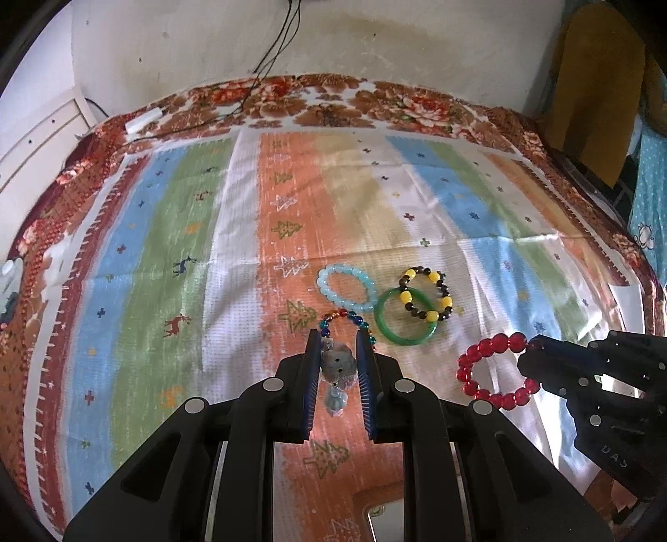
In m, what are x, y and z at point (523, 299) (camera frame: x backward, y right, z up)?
(-0.314, 0.280, -0.037)

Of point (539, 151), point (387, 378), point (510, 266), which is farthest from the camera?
point (539, 151)

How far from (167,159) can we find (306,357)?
602 mm

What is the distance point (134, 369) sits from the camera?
0.197 m

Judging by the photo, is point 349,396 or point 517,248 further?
point 517,248

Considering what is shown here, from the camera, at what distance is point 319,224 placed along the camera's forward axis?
35.9 centimetres

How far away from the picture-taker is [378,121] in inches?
25.78

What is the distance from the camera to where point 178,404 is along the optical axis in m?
0.188

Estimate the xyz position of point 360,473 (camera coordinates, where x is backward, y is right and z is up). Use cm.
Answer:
(-17.6, 1.9, -17.4)

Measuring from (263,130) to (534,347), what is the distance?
660 millimetres

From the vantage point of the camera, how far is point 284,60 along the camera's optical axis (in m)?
0.647

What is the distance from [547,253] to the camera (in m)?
0.390

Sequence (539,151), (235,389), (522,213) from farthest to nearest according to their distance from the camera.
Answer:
(539,151)
(522,213)
(235,389)

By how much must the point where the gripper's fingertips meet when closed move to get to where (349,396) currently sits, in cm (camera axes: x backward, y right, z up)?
(-8.9, 1.0, -7.8)

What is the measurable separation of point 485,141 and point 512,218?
0.495m

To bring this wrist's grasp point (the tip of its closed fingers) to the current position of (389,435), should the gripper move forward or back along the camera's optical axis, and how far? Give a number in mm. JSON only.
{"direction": "back", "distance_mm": 66}

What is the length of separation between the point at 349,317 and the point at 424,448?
22.4cm

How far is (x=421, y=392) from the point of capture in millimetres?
73

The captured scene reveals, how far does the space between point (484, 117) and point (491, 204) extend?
0.644 m

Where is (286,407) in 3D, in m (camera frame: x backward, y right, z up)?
(-0.071, -0.016, -0.041)

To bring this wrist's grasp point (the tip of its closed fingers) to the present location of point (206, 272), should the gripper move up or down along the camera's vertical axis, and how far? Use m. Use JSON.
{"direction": "up", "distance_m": 0.039}

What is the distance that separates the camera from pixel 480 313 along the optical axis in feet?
0.952

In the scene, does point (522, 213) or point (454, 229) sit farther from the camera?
point (522, 213)

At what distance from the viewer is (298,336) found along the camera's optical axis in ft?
0.836

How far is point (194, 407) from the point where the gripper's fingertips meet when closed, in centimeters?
8.1

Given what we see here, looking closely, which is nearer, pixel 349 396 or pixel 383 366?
pixel 383 366

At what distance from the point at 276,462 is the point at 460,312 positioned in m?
0.261
